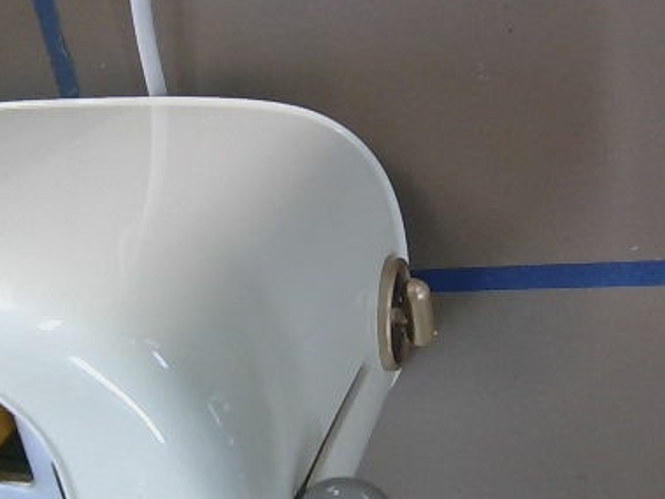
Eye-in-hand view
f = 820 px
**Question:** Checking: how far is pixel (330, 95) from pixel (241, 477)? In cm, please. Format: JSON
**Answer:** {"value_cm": 16.2}

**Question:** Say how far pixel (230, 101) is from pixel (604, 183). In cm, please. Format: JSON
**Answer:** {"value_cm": 13.3}

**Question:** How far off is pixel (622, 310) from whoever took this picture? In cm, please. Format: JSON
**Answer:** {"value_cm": 30.3}

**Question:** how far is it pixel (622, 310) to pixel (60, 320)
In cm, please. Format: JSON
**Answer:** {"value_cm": 20.9}

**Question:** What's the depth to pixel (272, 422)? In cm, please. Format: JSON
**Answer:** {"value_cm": 19.2}

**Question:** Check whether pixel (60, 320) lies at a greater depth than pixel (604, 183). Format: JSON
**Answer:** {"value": false}

